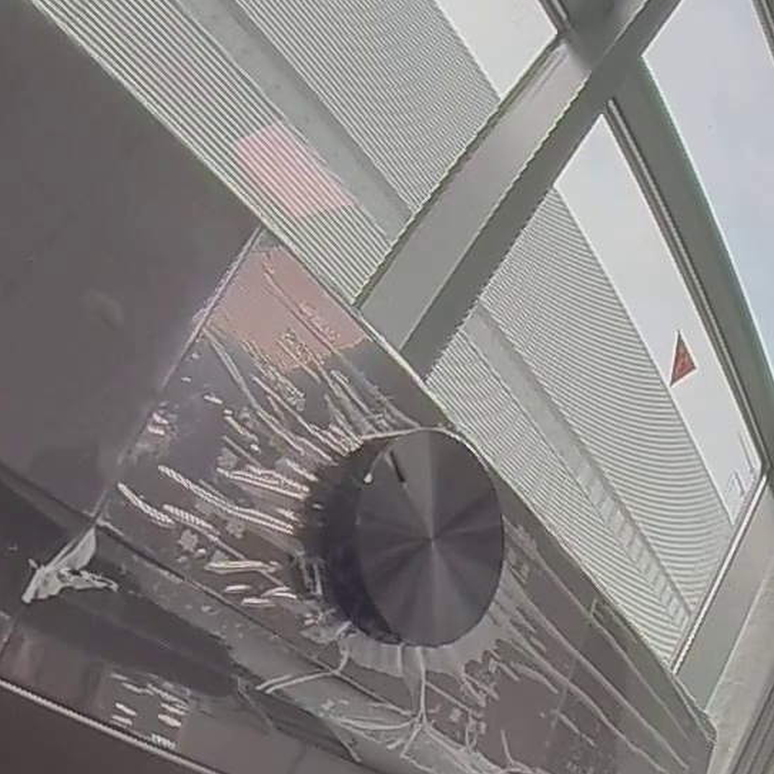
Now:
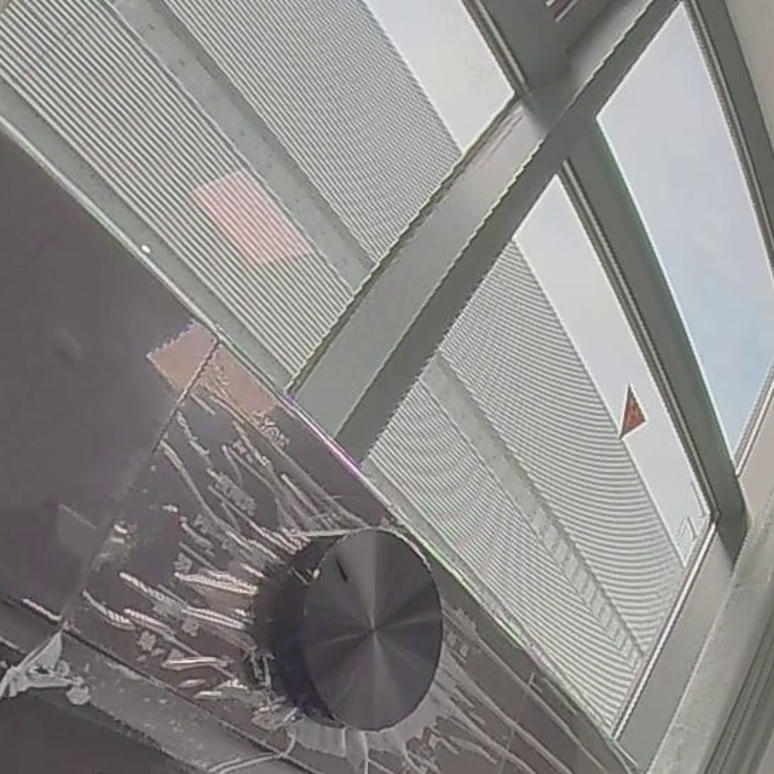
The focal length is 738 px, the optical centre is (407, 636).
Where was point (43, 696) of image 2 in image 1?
[77, 600]
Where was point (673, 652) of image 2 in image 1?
[723, 605]
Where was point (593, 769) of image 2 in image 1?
[654, 704]
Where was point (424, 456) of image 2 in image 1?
[465, 402]
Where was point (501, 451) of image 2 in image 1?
[549, 397]
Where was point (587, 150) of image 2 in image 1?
[633, 89]
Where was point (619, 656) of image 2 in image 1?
[665, 612]
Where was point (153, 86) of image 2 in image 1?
[186, 29]
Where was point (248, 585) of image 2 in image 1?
[298, 486]
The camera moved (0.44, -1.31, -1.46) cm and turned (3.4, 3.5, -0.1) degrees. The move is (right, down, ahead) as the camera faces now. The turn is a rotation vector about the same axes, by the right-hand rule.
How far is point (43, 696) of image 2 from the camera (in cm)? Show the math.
Same point in image 1: (77, 600)
Lens distortion: too large to triangulate
Depth ≈ 16.3 cm
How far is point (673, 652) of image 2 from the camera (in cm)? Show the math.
Same point in image 1: (723, 605)
Lens distortion: too large to triangulate
Depth ≈ 203.8 cm
